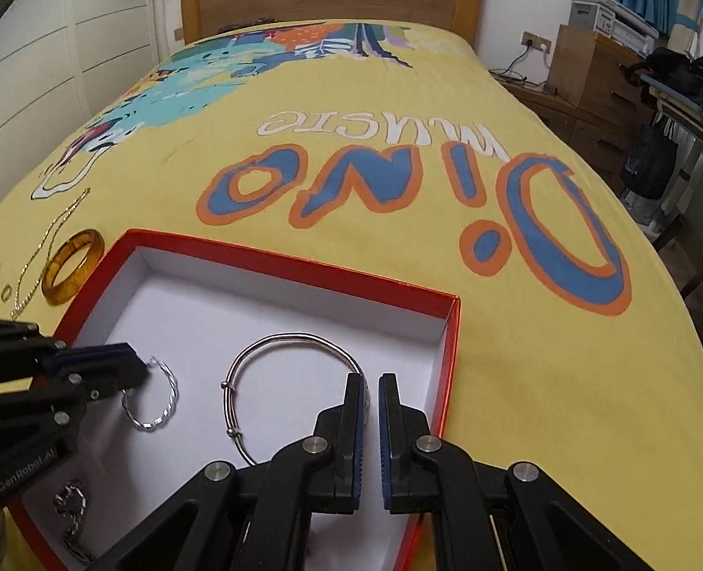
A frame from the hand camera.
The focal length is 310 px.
Q1. How far back from the lens is pixel (337, 350)?
(1) 14.6 cm
(2) 26.6 cm
A1. 1

Q2. Are the camera and pixel (382, 559) separated by more than 6 cm?
(1) No
(2) Yes
A2. 2

Q3. Which of pixel (466, 189) and pixel (288, 44) is the camera farther from?
(1) pixel (288, 44)
(2) pixel (466, 189)
A3. 1

Q4. How far from the camera would you say pixel (350, 310) is?
(1) 7.6 cm
(2) 14.7 cm
A4. 2

Q5. What's the length of the vector from pixel (571, 378) to pixel (382, 559)?
(1) 18.0 cm
(2) 12.8 cm
(3) 9.1 cm
A5. 2

Q6. Is the gap between the camera and pixel (571, 378) smaller than 20 cm?
(1) No
(2) Yes
A6. 2

